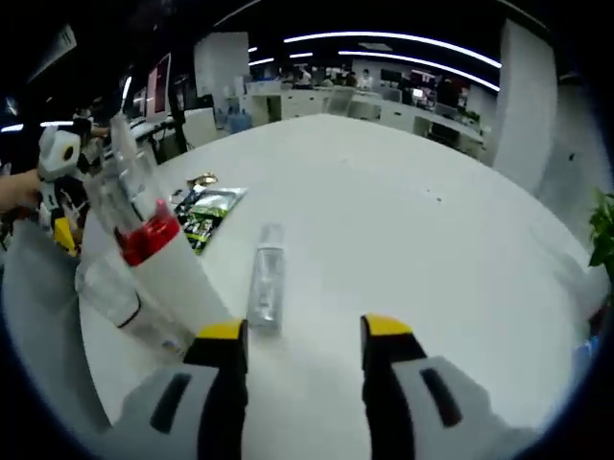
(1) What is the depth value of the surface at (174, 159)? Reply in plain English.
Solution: 52.7 centimeters from the camera.
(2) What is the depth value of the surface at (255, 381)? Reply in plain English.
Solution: 12.6 centimeters from the camera.
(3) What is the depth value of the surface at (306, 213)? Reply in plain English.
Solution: 29.3 centimeters from the camera.
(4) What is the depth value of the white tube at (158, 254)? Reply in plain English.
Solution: 7.9 centimeters from the camera.
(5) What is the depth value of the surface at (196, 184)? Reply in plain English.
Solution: 37.3 centimeters from the camera.
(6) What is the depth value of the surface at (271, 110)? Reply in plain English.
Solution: 337.2 centimeters from the camera.
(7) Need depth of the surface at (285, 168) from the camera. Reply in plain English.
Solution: Roughly 41.2 centimeters.
